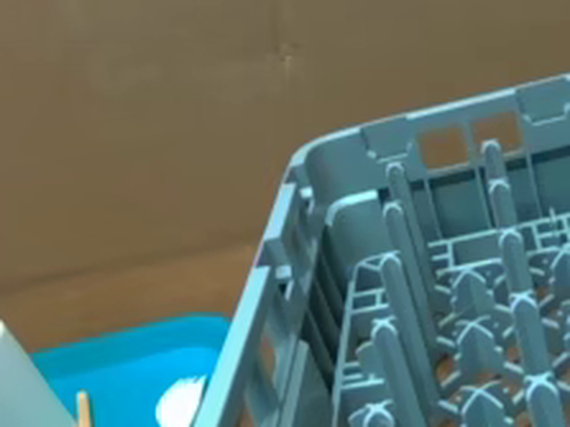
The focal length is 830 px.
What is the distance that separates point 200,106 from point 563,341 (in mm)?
338

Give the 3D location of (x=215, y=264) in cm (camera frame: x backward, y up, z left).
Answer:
(-64.7, -4.0, 5.2)

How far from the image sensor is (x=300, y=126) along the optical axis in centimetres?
61.8

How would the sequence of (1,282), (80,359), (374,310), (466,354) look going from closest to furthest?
(466,354)
(374,310)
(80,359)
(1,282)

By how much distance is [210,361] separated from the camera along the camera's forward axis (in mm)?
501

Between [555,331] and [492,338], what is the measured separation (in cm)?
3.7

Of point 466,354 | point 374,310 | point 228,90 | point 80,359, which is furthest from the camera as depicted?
point 228,90

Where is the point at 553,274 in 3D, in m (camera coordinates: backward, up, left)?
(-0.426, -0.032, -0.141)

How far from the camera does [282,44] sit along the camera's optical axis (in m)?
0.594

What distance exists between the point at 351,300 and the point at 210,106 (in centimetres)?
22.4

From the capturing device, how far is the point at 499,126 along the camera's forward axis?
49.7 centimetres

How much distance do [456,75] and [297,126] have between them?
122mm

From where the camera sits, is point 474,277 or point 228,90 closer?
point 474,277

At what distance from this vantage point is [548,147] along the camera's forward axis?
472mm

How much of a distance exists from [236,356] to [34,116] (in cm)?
41.2

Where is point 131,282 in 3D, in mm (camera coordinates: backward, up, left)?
(-664, -55, 120)

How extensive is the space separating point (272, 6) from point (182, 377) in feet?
0.860

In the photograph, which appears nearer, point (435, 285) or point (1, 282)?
point (435, 285)

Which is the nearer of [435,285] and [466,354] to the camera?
[466,354]

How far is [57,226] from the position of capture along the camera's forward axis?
699 mm

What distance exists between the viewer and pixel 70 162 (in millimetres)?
670

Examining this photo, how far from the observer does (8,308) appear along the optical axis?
2.303 ft

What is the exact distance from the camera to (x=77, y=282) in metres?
0.699
